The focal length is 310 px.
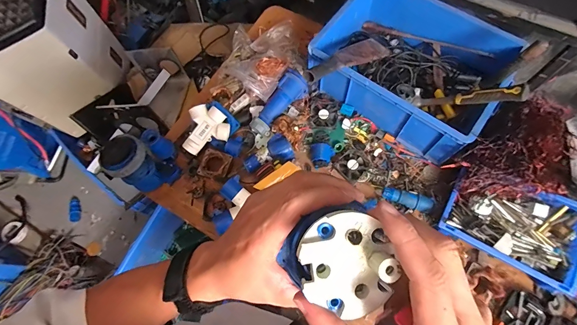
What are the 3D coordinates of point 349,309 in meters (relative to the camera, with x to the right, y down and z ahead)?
(0.039, 0.093, 0.195)

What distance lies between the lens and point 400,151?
90.9 centimetres

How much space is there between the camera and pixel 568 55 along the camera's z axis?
87.3 centimetres

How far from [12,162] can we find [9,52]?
2.493 feet

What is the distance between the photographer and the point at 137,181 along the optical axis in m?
0.836

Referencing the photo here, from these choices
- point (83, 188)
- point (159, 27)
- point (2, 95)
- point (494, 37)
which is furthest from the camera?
point (83, 188)

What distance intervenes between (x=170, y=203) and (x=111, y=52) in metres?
0.873

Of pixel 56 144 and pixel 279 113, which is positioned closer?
pixel 279 113

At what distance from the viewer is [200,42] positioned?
1413mm

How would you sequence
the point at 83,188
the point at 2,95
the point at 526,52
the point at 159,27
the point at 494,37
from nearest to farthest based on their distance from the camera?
1. the point at 526,52
2. the point at 494,37
3. the point at 2,95
4. the point at 159,27
5. the point at 83,188

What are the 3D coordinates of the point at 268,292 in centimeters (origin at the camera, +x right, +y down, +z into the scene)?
(-1.6, 10.4, 24.8)

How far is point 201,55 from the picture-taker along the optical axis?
4.668 feet

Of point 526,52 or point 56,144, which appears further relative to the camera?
point 56,144

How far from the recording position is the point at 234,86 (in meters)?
1.018

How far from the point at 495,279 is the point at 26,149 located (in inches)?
73.67

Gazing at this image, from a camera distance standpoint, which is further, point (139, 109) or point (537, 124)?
point (139, 109)

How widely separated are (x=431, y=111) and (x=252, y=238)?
0.843 m

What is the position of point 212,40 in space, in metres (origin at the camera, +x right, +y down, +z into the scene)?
(-0.353, -0.566, 1.432)

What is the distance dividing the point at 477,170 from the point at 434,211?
157 mm

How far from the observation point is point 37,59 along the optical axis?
965 mm

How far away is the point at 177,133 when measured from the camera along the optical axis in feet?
3.240

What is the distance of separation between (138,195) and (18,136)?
65.0 centimetres

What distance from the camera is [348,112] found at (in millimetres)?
933
